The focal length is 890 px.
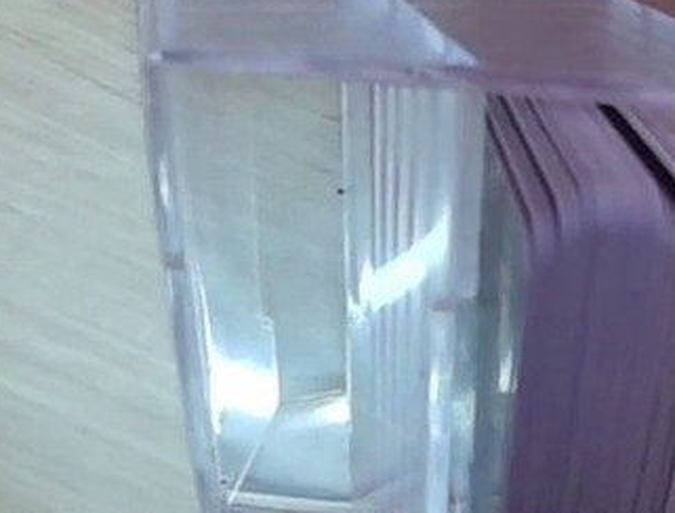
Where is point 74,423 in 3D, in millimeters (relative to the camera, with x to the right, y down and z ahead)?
(-54, 35, 173)

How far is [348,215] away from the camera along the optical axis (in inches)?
5.52

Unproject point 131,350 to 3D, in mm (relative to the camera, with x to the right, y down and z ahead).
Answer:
(-38, 18, 162)

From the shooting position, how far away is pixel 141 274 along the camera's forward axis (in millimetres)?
154

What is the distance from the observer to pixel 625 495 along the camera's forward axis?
0.068m

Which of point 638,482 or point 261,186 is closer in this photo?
point 638,482

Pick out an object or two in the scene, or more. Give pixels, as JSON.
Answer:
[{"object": "clear case", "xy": [318, 116]}, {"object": "cards", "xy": [610, 366]}]

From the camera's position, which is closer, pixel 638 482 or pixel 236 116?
pixel 638 482

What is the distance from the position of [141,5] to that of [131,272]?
0.047 metres

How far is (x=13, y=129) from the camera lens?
14.5cm

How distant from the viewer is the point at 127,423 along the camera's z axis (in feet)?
0.559

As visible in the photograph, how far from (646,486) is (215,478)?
11.9 centimetres

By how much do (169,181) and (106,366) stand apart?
0.043 meters

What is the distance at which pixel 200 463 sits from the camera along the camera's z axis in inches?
6.71

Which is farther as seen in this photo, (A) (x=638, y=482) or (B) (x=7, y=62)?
(B) (x=7, y=62)

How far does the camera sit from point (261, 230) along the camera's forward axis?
0.476ft

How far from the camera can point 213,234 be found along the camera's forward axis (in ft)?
0.482

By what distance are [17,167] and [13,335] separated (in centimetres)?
3.6
